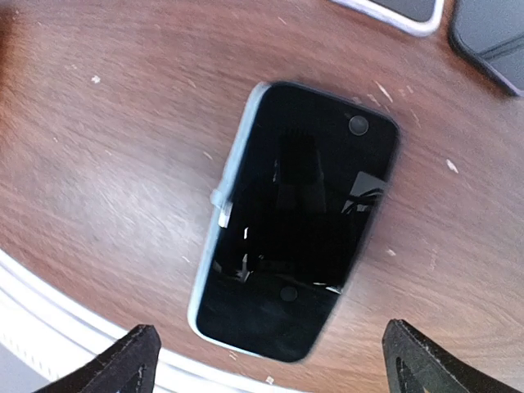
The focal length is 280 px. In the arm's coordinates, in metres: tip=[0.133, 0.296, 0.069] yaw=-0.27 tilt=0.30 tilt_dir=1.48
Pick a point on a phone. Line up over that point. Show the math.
Phone: at (297, 196)
Going straight down, the gripper lands at: (275, 285)
Gap right in the image ~ 0.012 m
Gap up in the image ~ 0.048 m
Image right, in the arm's axes = (cos(yaw), sin(yaw)) = (cos(-0.27), sin(-0.27)) = (0.964, -0.267)
Image up, in the arm's axes = (-sin(yaw), cos(yaw)) = (0.267, 0.964)
Move = gap right * image right + gap up * image up = 0.012 * (0.964, -0.267) + 0.048 * (0.267, 0.964) = (0.024, 0.043) m
Target = tip + move = (0.133, 0.296) + (0.024, 0.043) = (0.157, 0.339) m
Length of the move = sqrt(0.024**2 + 0.043**2) = 0.049 m
Lined up to begin with (within 0.02 m)? 0.049 >= 0.02, so no
